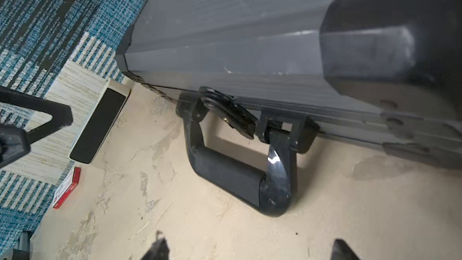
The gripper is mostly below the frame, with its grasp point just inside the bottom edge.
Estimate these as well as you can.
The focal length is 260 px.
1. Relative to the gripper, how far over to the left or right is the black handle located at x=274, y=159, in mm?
15 mm to the right
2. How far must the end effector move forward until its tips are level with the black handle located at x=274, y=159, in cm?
approximately 7.9 cm
